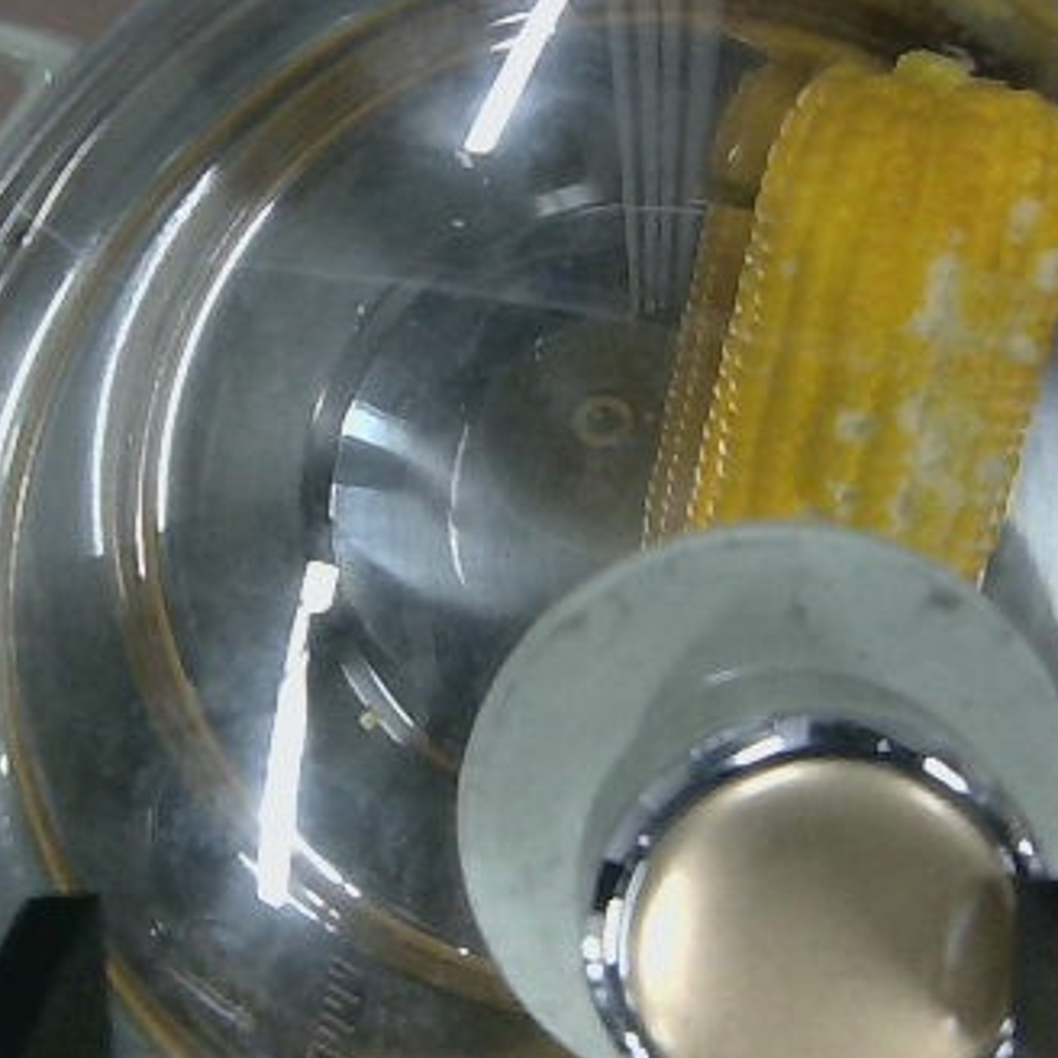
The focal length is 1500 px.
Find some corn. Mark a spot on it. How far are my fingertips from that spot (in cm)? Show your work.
Where the fingertips would meet: pixel (549, 917), depth: about 16.0 cm
Corn: pixel (917, 233), depth: about 22.8 cm
Forward = object depth - fingertip depth = 22.8 - 16.0 = 6.8 cm
Right of the fingertips: about 6.1 cm
Down from the fingertips: about -8.0 cm
Straight-line distance = sqrt(forward^2 + right^2 + down^2) = sqrt(6.8^2 + 6.1^2 + (-8.0)^2) = 12.1 cm
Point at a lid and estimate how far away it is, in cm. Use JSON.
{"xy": [272, 408], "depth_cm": 27.7}
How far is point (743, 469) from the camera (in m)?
0.246
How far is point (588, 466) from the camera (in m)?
0.303
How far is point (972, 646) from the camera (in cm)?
16.3
